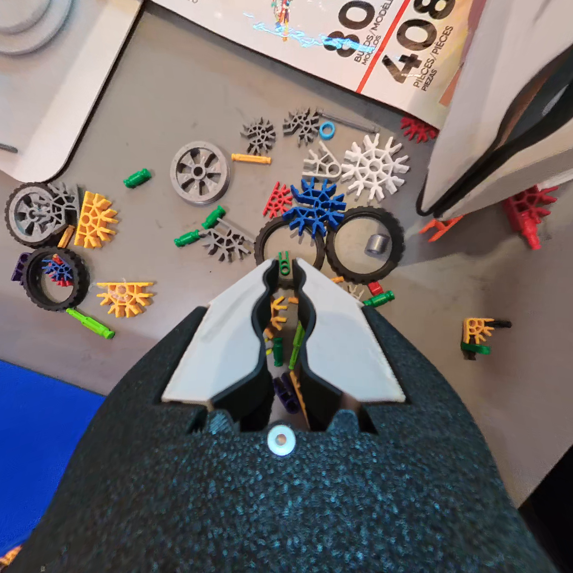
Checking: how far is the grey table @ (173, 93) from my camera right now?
16.0 cm
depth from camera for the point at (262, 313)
10.0 cm
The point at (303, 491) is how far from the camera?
4.4 cm
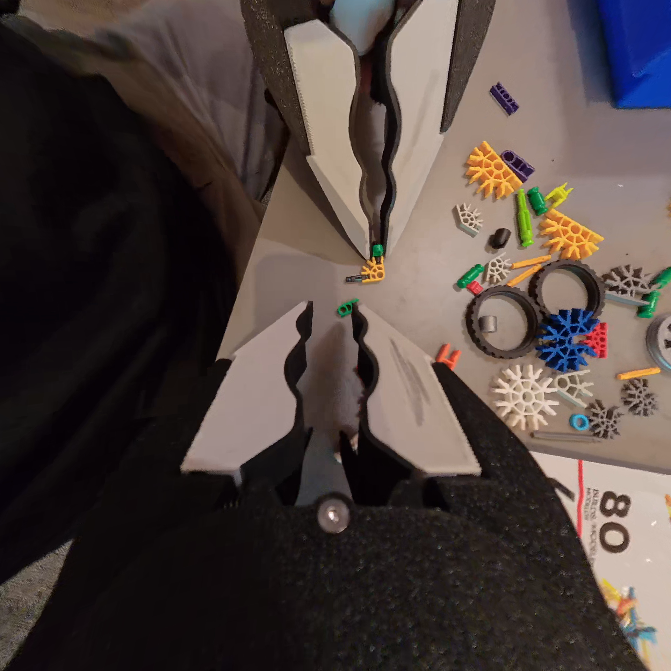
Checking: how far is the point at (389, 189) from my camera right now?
14.3 cm
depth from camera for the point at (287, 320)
11.7 cm
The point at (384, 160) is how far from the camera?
13.6 cm
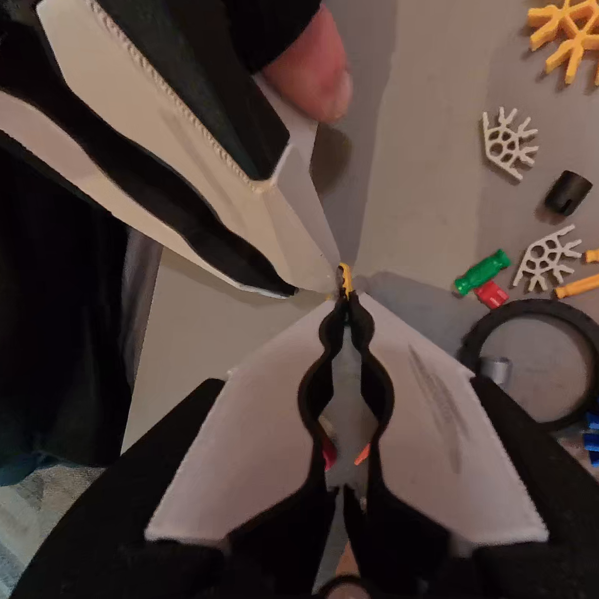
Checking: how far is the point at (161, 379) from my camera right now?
20.7 cm
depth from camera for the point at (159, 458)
7.7 cm
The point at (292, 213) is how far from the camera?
10.4 cm
